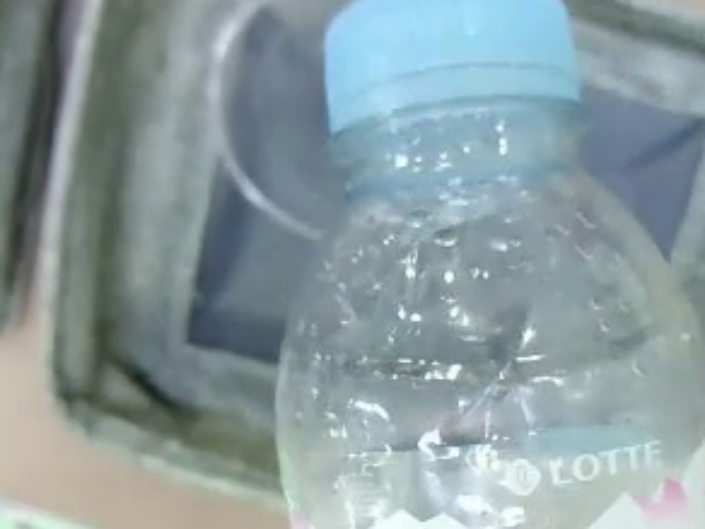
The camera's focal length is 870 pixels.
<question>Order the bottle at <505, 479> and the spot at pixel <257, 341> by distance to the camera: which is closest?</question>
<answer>The bottle at <505, 479>.</answer>
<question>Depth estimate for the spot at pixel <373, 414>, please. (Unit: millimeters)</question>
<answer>102mm.</answer>
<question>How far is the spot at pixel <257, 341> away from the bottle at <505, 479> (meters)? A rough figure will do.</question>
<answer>0.33m.</answer>
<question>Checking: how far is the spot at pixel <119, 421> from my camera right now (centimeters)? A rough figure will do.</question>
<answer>38cm.</answer>
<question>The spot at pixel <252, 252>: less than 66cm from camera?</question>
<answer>Yes.</answer>
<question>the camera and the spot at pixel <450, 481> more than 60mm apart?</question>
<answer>Yes.</answer>
